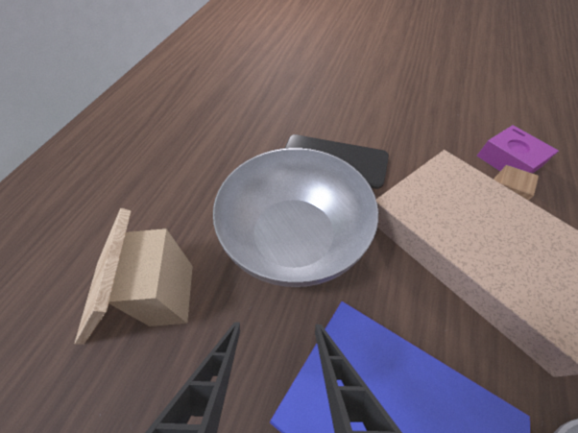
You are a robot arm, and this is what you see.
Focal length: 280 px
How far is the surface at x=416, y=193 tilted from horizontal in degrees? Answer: around 0 degrees
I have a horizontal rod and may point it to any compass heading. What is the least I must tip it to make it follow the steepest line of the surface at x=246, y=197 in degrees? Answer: around 46 degrees
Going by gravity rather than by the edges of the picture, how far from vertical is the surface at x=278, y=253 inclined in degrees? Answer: around 90 degrees
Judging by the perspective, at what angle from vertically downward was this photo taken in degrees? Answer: around 35 degrees
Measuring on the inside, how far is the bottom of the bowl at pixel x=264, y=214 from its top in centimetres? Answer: around 5 centimeters
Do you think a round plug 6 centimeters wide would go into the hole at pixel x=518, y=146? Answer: nope
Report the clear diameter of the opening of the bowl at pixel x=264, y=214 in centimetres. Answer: around 17 centimeters
